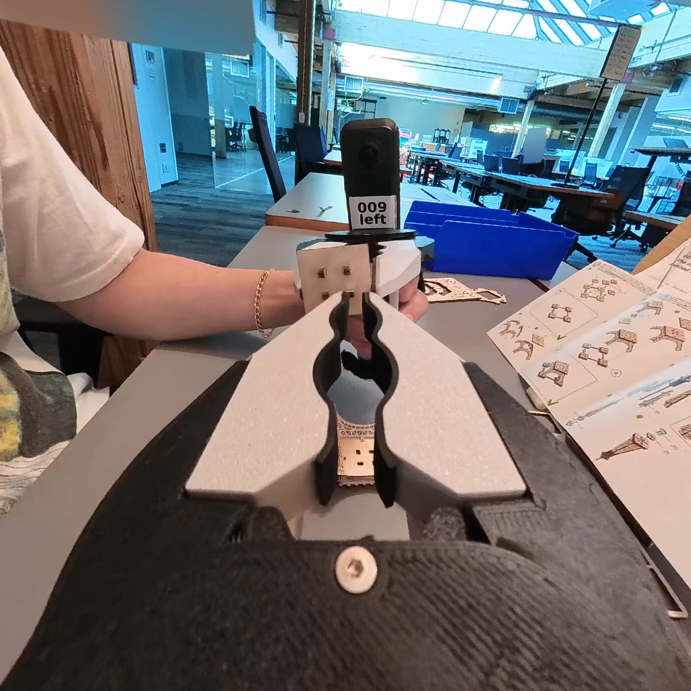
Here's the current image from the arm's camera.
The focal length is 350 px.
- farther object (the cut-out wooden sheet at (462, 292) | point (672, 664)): cut-out wooden sheet at (462, 292)
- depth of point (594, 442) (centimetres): 28
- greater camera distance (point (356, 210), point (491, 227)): point (491, 227)
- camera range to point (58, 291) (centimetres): 34
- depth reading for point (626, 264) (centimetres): 372
